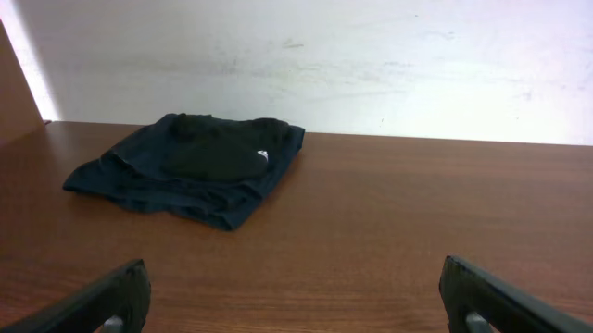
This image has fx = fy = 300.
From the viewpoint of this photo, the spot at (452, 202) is 42.4 cm away.
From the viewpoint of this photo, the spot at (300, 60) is 56.0 cm away.
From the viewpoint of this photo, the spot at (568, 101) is 56.4 cm away.
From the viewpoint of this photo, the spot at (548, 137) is 60.3 cm away.
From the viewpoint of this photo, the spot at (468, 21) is 50.9 cm away.
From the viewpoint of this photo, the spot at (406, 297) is 28.7 cm away.
